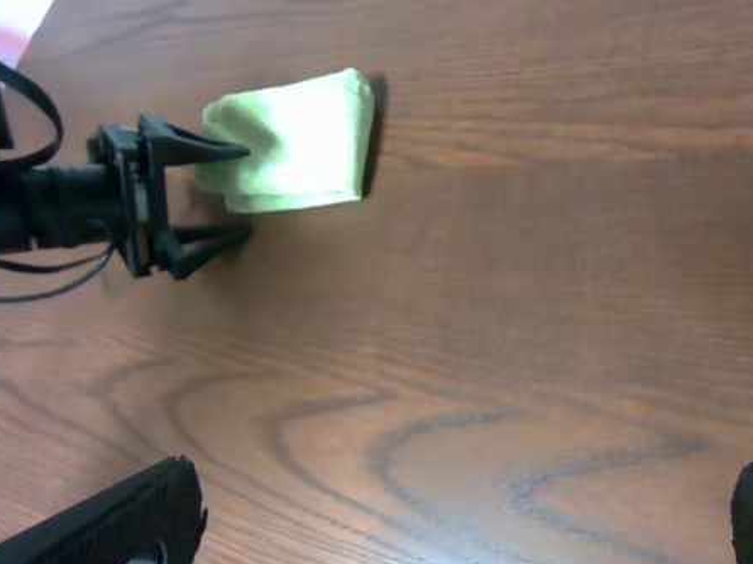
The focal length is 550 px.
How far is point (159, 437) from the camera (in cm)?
44.0
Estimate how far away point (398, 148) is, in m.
0.451
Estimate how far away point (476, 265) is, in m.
0.383
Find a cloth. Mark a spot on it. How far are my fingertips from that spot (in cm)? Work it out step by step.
Where the fingertips would meet: at (459, 504), depth ≈ 9.5 cm
Cloth: at (302, 124), depth ≈ 45.6 cm
Ahead = object depth - fingertip depth = 45.6 - 9.5 = 36.1 cm
Right of the fingertips ≈ -13.2 cm
Down from the fingertips ≈ -18.3 cm
Straight-line distance = √(ahead² + right² + down²) = √(36.1² + (-13.2)² + (-18.3)²) = 42.6 cm
